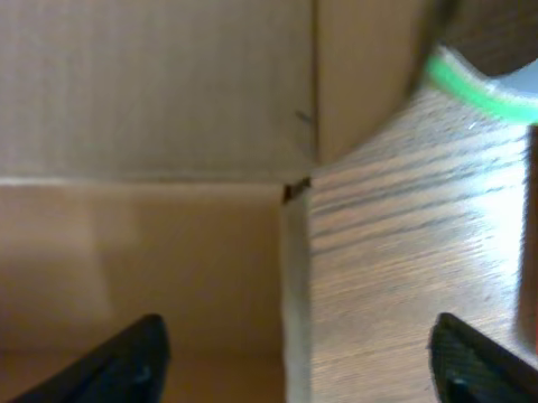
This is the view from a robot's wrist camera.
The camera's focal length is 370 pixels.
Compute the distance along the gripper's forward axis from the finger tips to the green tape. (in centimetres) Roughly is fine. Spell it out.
three centimetres
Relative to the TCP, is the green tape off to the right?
yes
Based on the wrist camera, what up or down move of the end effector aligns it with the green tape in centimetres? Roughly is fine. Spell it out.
five centimetres up
